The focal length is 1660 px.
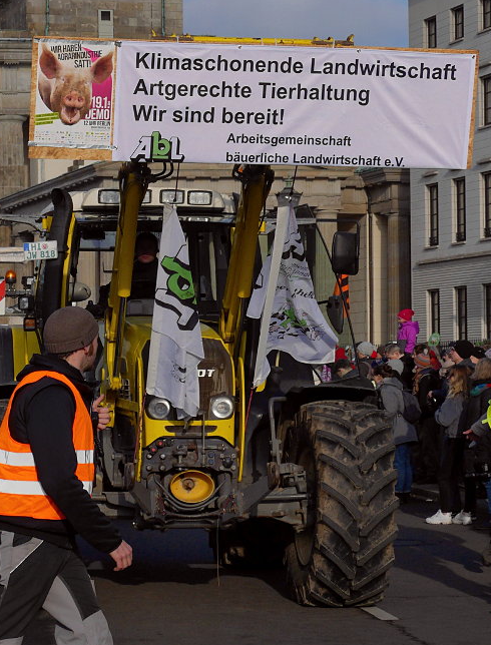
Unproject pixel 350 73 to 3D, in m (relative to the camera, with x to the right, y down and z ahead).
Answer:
(0.66, -1.57, 10.47)

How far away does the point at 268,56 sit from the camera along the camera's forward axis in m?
10.4

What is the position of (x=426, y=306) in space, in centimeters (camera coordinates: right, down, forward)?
(693, -60, 6385)

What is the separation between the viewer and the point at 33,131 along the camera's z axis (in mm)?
9784

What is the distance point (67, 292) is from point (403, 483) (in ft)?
28.0

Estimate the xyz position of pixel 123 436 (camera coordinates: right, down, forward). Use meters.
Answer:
(-0.81, 0.76, 11.05)

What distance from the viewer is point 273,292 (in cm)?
1069

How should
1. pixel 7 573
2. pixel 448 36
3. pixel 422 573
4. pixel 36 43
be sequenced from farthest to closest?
pixel 448 36 → pixel 422 573 → pixel 36 43 → pixel 7 573

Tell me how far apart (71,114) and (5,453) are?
385 centimetres

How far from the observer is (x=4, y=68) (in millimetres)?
79557

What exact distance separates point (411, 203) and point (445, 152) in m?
55.8

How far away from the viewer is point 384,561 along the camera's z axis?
34.6 feet

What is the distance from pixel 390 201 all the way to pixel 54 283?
58.9 metres

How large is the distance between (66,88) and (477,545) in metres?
6.94

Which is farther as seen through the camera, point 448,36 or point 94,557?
point 448,36

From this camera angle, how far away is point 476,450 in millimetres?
15922

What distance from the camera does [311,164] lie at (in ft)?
33.4

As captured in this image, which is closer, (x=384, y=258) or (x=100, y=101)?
(x=100, y=101)

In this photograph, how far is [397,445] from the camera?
62.1 feet

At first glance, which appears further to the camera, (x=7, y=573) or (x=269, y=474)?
(x=269, y=474)

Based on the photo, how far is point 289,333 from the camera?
11.1m

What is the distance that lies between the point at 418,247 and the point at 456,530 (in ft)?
159

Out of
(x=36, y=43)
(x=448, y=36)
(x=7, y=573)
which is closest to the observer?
(x=7, y=573)
